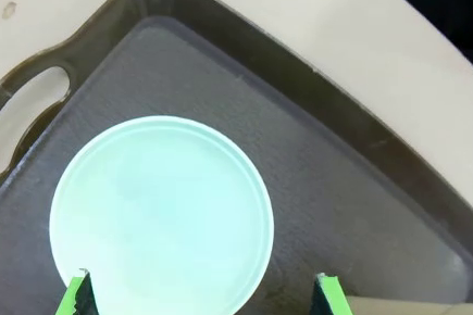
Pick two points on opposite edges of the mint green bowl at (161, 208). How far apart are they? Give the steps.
Physical span: about 11.1 cm
Opposite edges: (83, 147), (242, 305)
Span in the image = sqrt((242 - 83)^2 + (305 - 147)^2) = 224 px
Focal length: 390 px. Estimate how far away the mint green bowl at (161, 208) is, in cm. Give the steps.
Distance from the camera = focal length * physical span / span in the image = 390 * 11.1 / 224 = 19.3 cm
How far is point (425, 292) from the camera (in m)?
0.26
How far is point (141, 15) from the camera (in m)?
0.26
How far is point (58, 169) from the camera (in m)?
0.24
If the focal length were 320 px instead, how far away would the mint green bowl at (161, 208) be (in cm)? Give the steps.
Distance from the camera = focal length * physical span / span in the image = 320 * 11.1 / 224 = 15.9 cm
